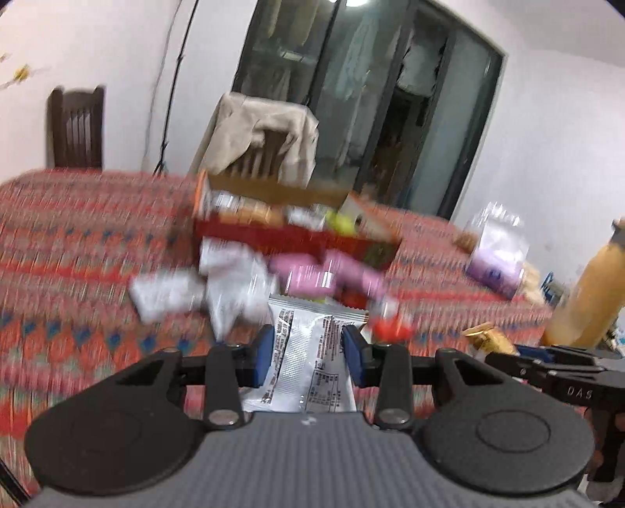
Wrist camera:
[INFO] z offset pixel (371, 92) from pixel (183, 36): 103.0 centimeters
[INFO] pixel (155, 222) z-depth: 44.0 centimeters
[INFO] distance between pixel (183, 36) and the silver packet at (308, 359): 191.1 centimeters
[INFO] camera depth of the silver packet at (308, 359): 14.3 centimeters
